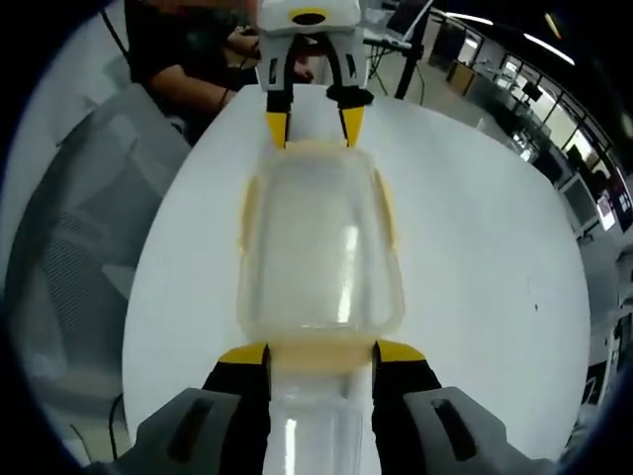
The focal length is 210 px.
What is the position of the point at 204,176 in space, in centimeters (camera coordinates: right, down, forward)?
(-15.6, -9.0, 24.1)

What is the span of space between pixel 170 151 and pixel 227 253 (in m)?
0.207

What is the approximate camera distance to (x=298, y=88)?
1.252 feet

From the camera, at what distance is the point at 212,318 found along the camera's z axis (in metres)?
0.169

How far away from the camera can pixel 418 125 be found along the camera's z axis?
358mm

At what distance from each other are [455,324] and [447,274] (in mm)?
59

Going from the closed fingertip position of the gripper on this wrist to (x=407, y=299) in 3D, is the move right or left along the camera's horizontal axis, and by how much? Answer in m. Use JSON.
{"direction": "right", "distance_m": 0.078}

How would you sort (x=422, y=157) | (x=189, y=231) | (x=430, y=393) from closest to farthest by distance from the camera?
(x=430, y=393) → (x=189, y=231) → (x=422, y=157)

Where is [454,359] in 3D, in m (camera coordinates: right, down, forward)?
(0.147, 0.127, 0.167)

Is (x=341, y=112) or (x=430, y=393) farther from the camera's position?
(x=341, y=112)

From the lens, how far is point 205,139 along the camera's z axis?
279 millimetres

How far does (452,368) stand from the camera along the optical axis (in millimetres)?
163

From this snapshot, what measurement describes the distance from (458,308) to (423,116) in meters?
0.434

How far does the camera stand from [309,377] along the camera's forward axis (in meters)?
0.153

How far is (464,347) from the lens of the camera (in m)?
0.173

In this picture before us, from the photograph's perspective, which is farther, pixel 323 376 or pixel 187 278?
pixel 187 278

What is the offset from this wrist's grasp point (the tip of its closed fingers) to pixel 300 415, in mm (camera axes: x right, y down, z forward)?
(-28, 92, 8)

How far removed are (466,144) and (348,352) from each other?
1.659 feet

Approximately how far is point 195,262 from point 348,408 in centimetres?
20.3

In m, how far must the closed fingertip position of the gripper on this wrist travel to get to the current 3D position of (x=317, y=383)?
0.070

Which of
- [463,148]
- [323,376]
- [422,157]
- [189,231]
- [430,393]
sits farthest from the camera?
[463,148]

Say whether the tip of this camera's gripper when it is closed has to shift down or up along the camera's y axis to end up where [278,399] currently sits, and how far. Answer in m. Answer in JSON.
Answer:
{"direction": "down", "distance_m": 0.079}

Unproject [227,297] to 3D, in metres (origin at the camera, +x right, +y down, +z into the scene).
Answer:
(-0.087, 0.051, 0.180)

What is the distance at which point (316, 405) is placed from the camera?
5.46 inches

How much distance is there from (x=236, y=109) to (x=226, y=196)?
232 mm

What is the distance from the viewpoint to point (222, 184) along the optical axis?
23.7 cm

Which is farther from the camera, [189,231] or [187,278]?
[189,231]
